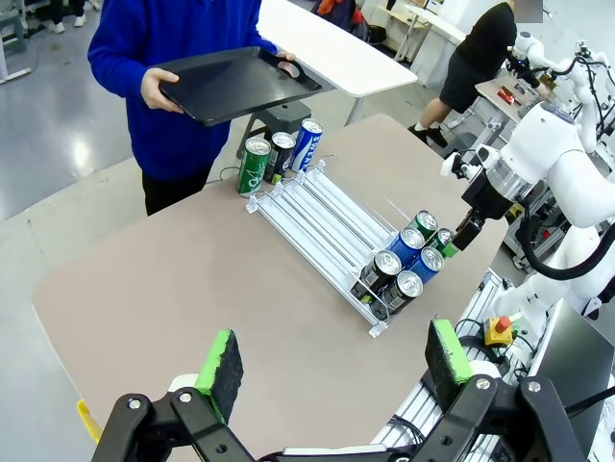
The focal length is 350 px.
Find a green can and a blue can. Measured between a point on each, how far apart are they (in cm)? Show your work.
Green can: pixel (424, 221), depth ≈ 66.6 cm
Blue can: pixel (408, 243), depth ≈ 62.2 cm
Offset in the image plane ≈ 6.2 cm
Depth offset = 66.6 - 62.2 = 4.4 cm
Straight-line distance = √(offset in the image plane² + depth offset²) = √(6.2² + 4.4²) = 7.6 cm
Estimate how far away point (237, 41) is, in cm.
80.0
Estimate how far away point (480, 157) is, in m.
0.579
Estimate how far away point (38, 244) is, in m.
1.368
